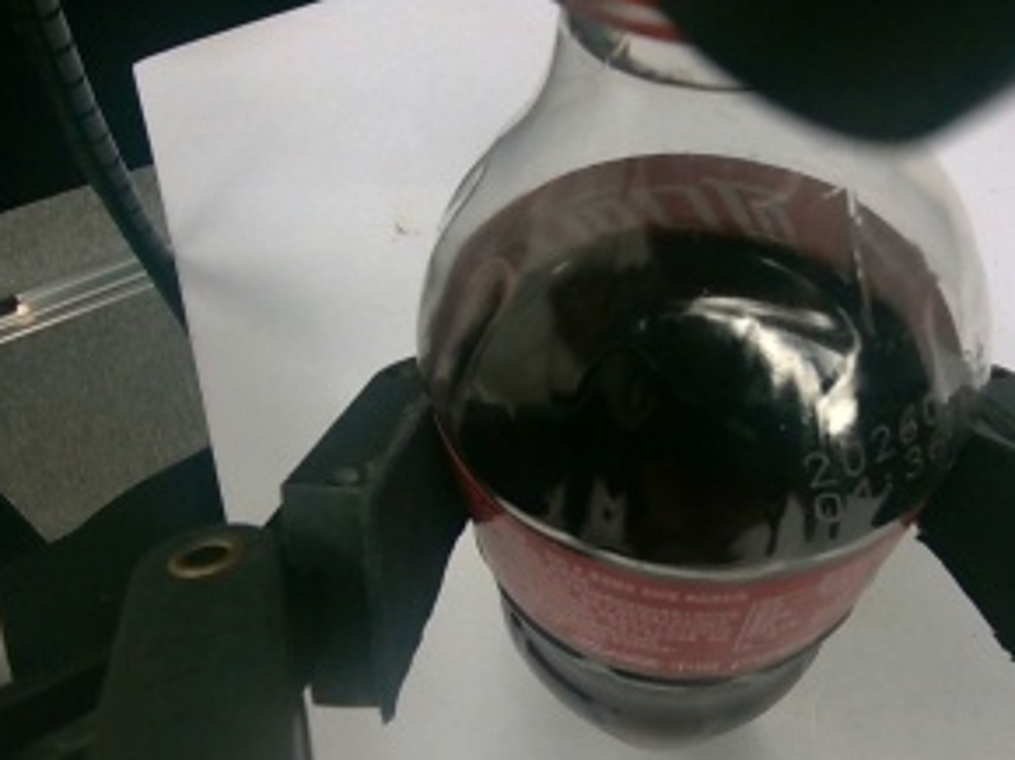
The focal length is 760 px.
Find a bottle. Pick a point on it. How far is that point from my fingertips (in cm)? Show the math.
Where the fingertips would meet: at (677, 415), depth ≈ 11.2 cm
Bottle: at (705, 365), depth ≈ 6.8 cm
Ahead = object depth - fingertip depth = 6.8 - 11.2 = -4.4 cm
Right of the fingertips ≈ -0.1 cm
Down from the fingertips ≈ -0.8 cm
Straight-line distance = sqrt(ahead^2 + right^2 + down^2) = sqrt((-4.4)^2 + (-0.1)^2 + (-0.8)^2) = 4.5 cm
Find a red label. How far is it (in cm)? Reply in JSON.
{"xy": [666, 628], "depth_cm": 8.0}
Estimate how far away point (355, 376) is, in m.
0.246
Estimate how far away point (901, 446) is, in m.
0.074
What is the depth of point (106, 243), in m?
1.071
